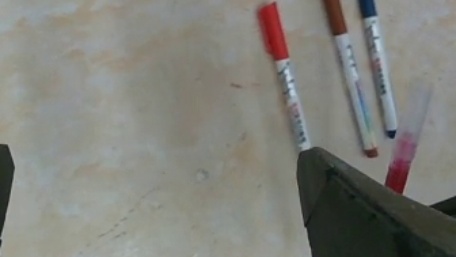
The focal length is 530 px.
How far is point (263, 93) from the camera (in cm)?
38.1
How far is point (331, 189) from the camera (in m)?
0.121
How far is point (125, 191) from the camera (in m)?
0.331
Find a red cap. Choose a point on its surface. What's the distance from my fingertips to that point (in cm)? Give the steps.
Where the fingertips would meet: pixel (156, 161), depth ≈ 14.9 cm
Red cap: pixel (269, 14), depth ≈ 37.6 cm
Ahead = object depth - fingertip depth = 37.6 - 14.9 = 22.7 cm
Right of the fingertips ≈ 8.1 cm
Down from the fingertips ≈ -7.5 cm
Total distance = sqrt(ahead^2 + right^2 + down^2) = sqrt(22.7^2 + 8.1^2 + (-7.5)^2) = 25.2 cm
